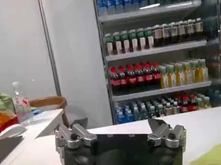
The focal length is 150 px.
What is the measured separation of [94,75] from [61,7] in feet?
2.92

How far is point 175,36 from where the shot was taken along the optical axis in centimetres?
129.7

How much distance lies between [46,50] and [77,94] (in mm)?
657

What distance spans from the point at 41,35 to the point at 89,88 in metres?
0.85

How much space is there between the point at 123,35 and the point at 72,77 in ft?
2.87

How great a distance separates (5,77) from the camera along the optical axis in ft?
6.02

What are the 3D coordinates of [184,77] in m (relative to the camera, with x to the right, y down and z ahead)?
(0.656, -0.045, 1.313)

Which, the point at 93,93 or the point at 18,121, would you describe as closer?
the point at 18,121

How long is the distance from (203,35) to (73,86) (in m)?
1.47

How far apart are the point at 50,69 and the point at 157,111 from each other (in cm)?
132.7

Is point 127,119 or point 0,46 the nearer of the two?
point 127,119

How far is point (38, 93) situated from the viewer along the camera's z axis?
1862 millimetres

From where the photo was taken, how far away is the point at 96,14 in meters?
1.10

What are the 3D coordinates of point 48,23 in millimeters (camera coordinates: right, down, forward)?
(-742, -701, 1768)

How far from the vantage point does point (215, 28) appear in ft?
3.88

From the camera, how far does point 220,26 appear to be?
1149 millimetres

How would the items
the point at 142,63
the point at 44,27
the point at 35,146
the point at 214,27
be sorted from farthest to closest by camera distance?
the point at 44,27
the point at 142,63
the point at 214,27
the point at 35,146

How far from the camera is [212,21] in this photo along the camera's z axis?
119.6 centimetres

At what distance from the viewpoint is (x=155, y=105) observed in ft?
4.62

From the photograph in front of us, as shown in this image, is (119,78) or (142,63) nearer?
(119,78)

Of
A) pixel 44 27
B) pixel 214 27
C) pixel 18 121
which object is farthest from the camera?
pixel 44 27

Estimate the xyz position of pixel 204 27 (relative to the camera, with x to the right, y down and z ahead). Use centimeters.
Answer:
(81.5, -47.6, 129.5)

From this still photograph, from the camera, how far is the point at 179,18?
1533 millimetres
